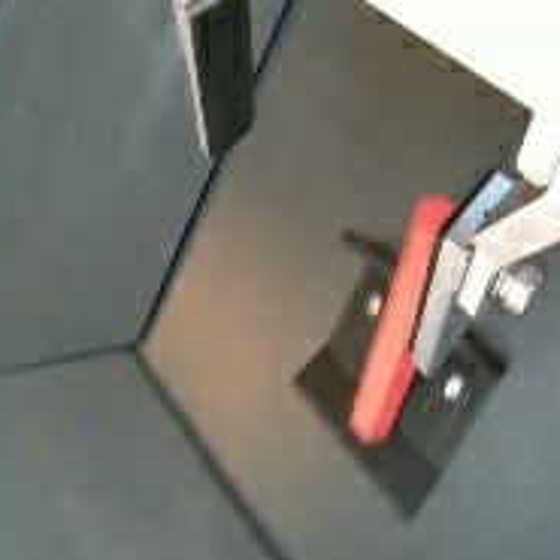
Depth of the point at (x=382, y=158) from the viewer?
15.1 inches
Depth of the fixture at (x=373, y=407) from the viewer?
13.0 inches
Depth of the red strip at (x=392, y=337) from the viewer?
11.6 inches
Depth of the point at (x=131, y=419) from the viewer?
18.7 inches
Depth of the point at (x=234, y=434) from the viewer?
17.7 inches
